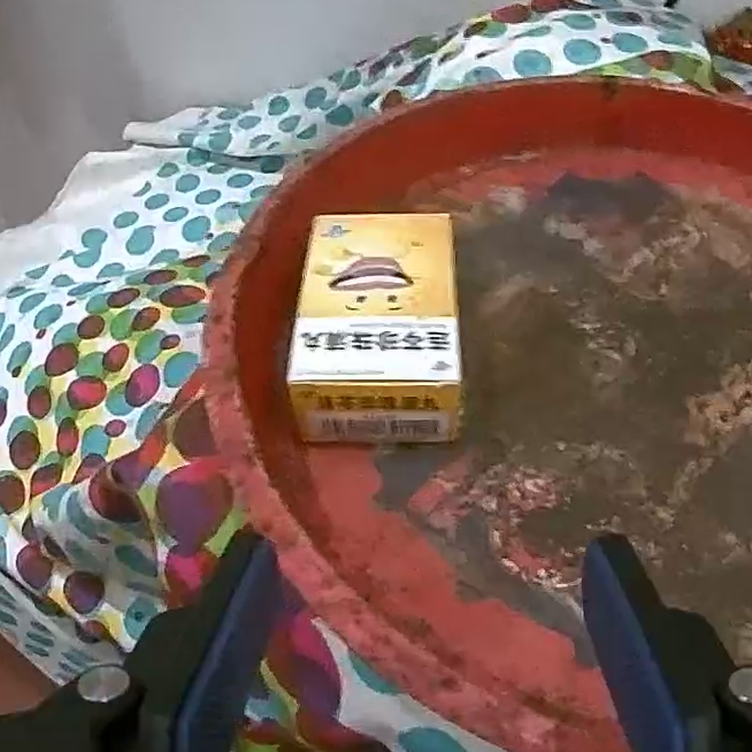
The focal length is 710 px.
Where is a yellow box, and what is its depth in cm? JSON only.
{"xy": [371, 369], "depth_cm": 20.7}
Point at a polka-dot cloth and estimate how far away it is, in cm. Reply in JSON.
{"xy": [39, 443], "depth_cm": 37.2}
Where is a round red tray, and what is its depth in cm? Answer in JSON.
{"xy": [736, 348], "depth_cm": 25.6}
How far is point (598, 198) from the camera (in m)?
0.32
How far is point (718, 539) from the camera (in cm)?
19.9
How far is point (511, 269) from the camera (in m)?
0.29
